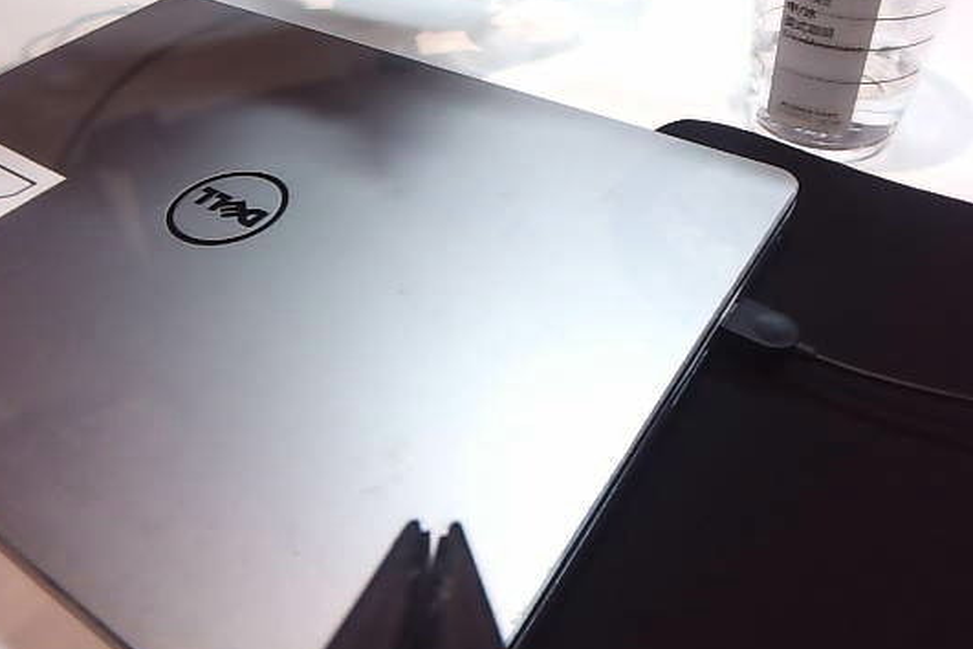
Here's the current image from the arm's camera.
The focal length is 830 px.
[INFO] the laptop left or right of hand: Left.
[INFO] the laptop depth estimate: 9.9 inches.
